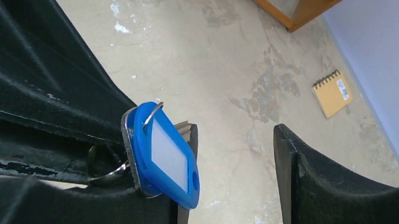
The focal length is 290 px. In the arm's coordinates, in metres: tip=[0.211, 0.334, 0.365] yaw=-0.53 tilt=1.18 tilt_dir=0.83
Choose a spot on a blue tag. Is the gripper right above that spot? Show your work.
Blue tag: pixel (165, 156)
Spot straight below the gripper: (139, 155)
Error right in the picture: about -0.044 m, after correcting for the viewing angle (in raw pixels, the point is right of the landing spot)
Error up in the picture: about -0.016 m
Picture right, in the arm's axes = (cos(yaw), sin(yaw)) = (cos(-0.53), sin(-0.53)) = (0.863, -0.506)
Picture up, in the arm's axes = (-sin(yaw), cos(yaw)) = (0.506, 0.863)
Move = error right * picture right + error up * picture up = -0.044 * (0.863, -0.506) + (-0.016) * (0.506, 0.863) = (-0.046, 0.008) m
New position = tip + move = (0.211, 0.334) + (-0.046, 0.008) = (0.165, 0.342) m
Length of the move = sqrt((-0.046)^2 + 0.008^2) = 0.047 m
Lined up (within 0.02 m)? 0.047 >= 0.02, so no
